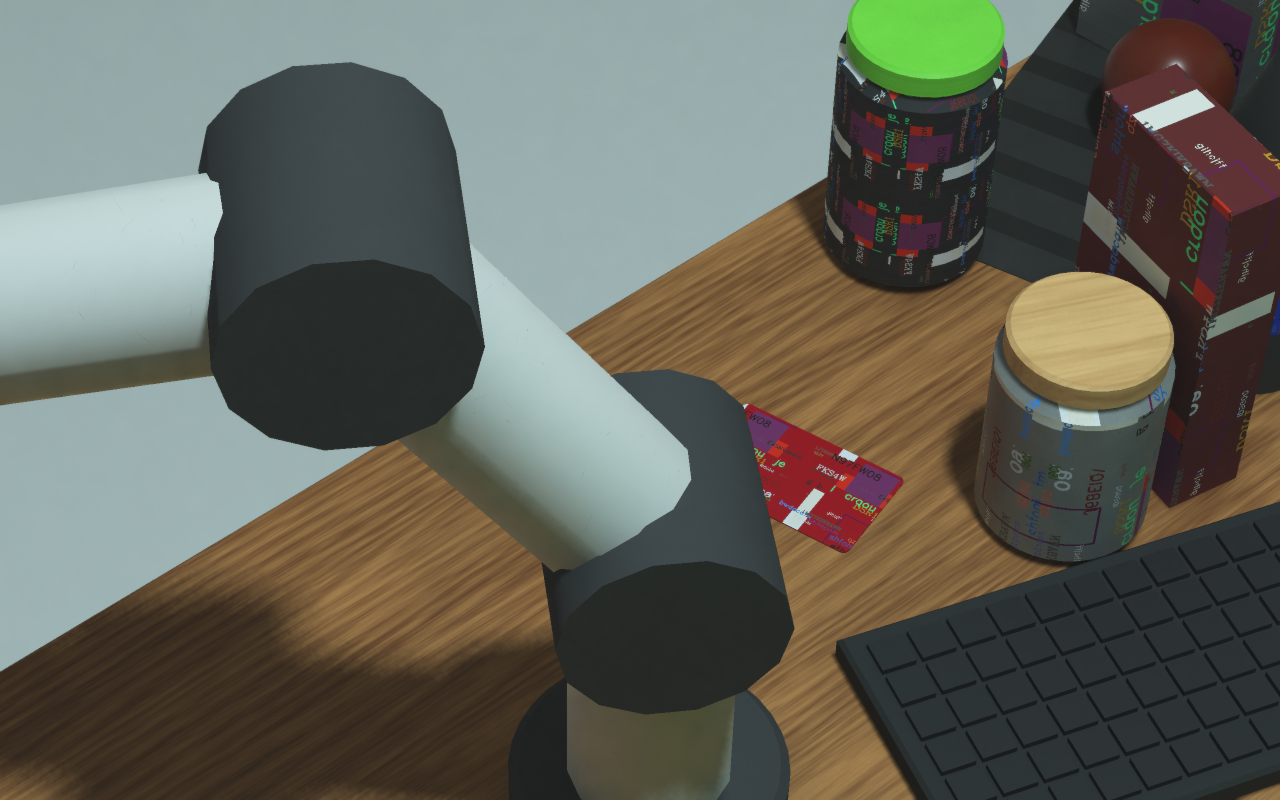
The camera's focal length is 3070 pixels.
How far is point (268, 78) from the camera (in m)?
1.018
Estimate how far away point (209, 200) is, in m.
1.002
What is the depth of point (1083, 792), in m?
1.261
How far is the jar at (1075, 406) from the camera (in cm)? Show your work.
True size ≈ 13.0 cm
Opposite edges: (1045, 558), (1102, 274)
Size in the image = √((1102 − 1045)² + (558 − 274)²) = 290 px
Depth = focal length × true size / size in the image = 3070 × 13.0 / 290 = 137.6 cm
